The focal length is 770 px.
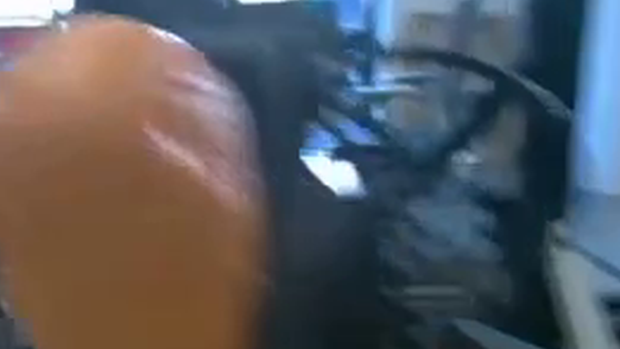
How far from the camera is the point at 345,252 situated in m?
0.229

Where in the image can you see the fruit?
(117, 214)

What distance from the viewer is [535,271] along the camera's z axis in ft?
2.089

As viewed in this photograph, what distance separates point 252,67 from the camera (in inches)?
9.17

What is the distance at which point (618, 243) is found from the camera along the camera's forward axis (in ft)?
11.396

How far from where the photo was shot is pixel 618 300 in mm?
700

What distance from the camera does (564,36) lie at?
1.992 feet
